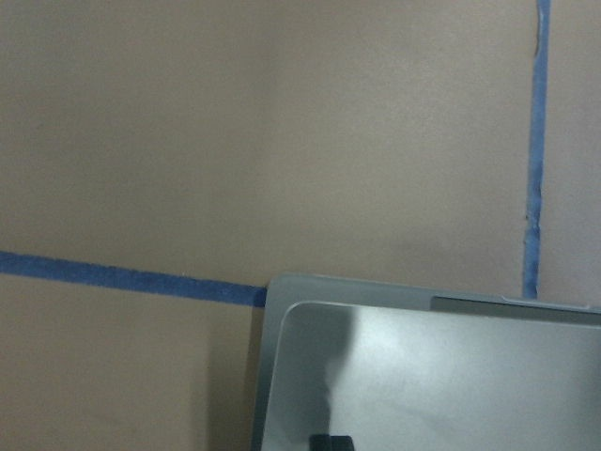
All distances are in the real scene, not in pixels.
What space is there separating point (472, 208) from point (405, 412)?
116 millimetres

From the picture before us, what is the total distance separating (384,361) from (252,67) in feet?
0.546

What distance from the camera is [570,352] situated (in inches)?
9.40

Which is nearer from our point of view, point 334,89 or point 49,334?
point 49,334

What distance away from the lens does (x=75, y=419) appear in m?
0.198

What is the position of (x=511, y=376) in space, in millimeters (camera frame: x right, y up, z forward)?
(111, -78, 231)

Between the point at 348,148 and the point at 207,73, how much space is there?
0.274ft

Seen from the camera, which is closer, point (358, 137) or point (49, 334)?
point (49, 334)

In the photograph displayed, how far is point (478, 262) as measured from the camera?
243 mm

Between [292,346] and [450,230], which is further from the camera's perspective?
[450,230]

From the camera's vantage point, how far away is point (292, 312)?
8.34 inches

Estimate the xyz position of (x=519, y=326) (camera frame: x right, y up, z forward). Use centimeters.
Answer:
(11.8, -5.3, 23.5)

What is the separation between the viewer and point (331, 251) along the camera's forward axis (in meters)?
0.228

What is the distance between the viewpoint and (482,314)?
0.231 metres

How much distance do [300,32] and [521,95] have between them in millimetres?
136

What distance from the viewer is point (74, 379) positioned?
0.200 meters

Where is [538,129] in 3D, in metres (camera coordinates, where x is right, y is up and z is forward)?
(0.141, 0.059, 0.259)

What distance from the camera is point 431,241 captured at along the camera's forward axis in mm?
239

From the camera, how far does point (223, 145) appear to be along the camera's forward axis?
0.223 meters

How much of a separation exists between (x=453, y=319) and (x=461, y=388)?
0.115ft

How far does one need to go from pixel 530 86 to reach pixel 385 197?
0.117 metres
